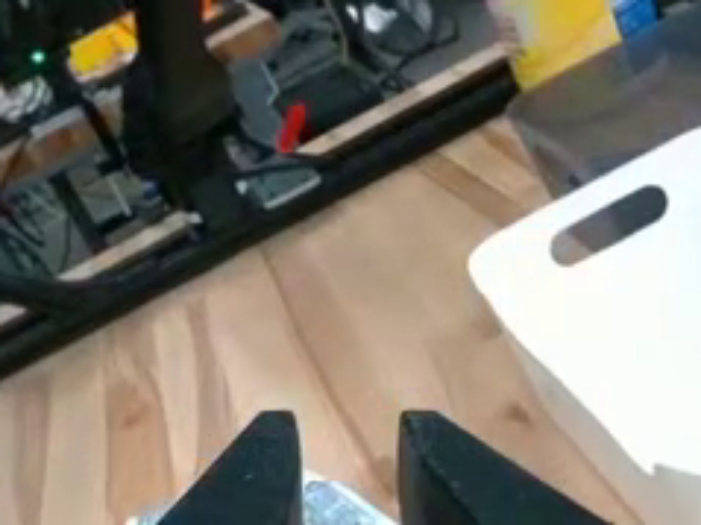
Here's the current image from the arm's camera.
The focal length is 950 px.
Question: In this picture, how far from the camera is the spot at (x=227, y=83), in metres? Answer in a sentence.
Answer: The camera is 0.725 m from the spot at (x=227, y=83).

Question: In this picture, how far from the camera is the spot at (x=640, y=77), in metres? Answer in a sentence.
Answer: The camera is 0.599 m from the spot at (x=640, y=77).

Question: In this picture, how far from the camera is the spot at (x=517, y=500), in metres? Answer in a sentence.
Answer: The camera is 0.081 m from the spot at (x=517, y=500).

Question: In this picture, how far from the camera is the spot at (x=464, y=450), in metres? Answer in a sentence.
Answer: The camera is 0.093 m from the spot at (x=464, y=450).

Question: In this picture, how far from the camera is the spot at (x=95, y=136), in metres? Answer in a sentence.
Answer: The camera is 1.817 m from the spot at (x=95, y=136).

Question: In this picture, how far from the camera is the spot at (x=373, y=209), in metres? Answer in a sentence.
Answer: The camera is 0.744 m from the spot at (x=373, y=209).

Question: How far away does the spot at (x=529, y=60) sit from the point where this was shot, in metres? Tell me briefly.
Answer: Roughly 0.700 m.

